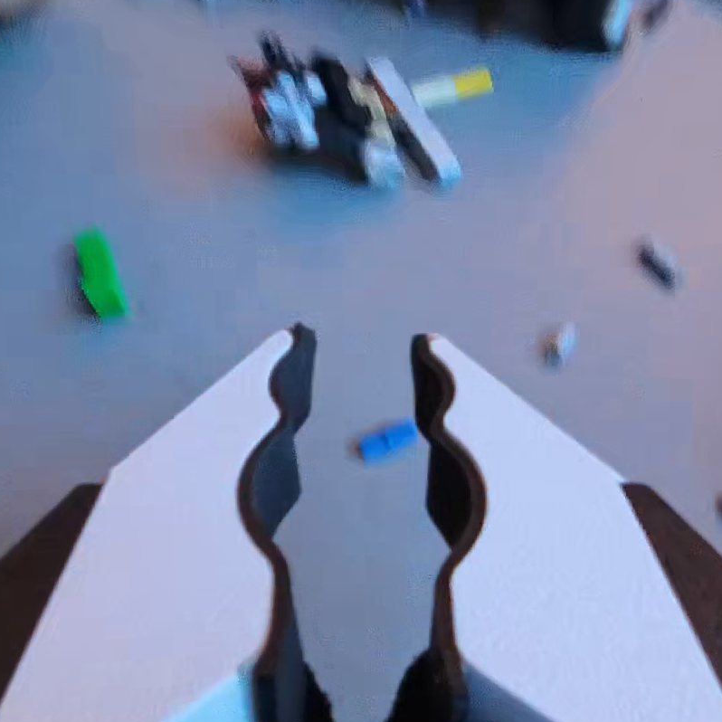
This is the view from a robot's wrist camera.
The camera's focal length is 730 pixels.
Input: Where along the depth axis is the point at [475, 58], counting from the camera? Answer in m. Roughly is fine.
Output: Somewhere near 0.28 m.
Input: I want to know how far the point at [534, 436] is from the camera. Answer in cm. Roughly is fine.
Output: About 10 cm from the camera.
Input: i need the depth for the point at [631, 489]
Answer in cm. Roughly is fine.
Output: Depth: 9 cm.
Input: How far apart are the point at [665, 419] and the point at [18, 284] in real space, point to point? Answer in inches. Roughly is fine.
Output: Best guess: 8 in.
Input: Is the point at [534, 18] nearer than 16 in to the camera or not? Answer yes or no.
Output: Yes.
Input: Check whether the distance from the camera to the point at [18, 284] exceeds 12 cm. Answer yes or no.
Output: Yes.
